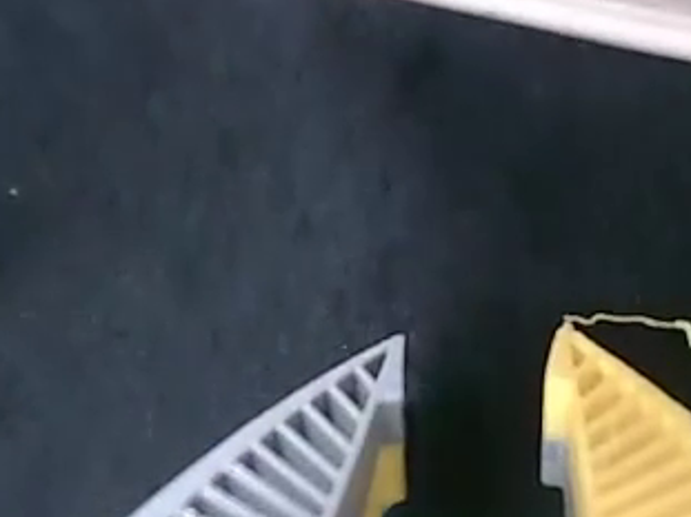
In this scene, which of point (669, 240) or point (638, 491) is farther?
point (669, 240)

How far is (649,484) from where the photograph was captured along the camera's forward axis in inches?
3.85

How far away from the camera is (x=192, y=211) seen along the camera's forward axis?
150 mm

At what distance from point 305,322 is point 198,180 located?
0.026m

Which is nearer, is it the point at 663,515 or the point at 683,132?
the point at 663,515

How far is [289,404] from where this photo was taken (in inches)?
4.53

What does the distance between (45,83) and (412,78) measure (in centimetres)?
5.5

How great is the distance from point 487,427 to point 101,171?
6.7 centimetres

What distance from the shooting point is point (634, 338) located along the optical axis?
0.137 metres

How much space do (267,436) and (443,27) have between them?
6.6cm

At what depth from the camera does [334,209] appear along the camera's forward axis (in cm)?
14.6

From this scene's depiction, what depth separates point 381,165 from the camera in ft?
0.475

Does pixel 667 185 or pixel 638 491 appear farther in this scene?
pixel 667 185

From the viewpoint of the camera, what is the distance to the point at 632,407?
10.9cm

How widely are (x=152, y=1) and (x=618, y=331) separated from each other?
8.3 cm

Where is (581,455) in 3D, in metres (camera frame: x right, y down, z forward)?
(0.025, 0.021, 0.105)

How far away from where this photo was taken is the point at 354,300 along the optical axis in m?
0.144

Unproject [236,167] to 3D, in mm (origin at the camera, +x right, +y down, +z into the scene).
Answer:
(-16, -13, 149)

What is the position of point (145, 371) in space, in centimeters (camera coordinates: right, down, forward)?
(-2.8, 1.6, 15.0)

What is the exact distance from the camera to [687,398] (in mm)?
135

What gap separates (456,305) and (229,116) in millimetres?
43
